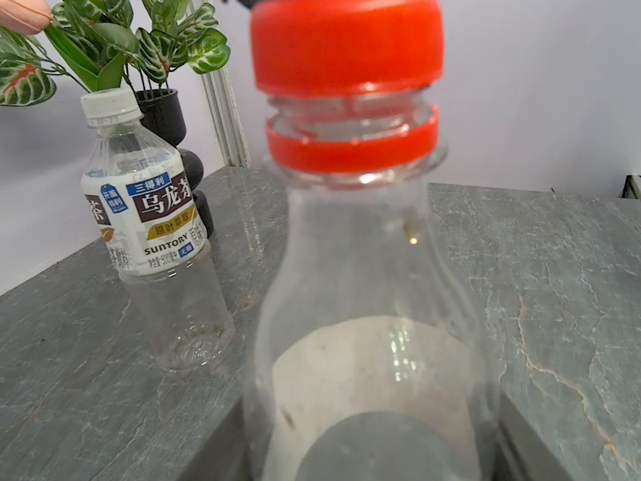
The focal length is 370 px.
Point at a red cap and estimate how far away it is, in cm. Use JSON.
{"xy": [340, 42], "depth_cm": 5.8}
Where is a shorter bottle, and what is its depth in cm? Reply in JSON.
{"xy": [135, 182], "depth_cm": 23.8}
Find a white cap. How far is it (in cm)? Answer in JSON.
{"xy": [109, 107], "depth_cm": 23.3}
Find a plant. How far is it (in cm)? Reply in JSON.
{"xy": [6, 63], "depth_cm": 36.9}
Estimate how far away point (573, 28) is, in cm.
50.2
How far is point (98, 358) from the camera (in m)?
0.33
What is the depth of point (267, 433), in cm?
7.0
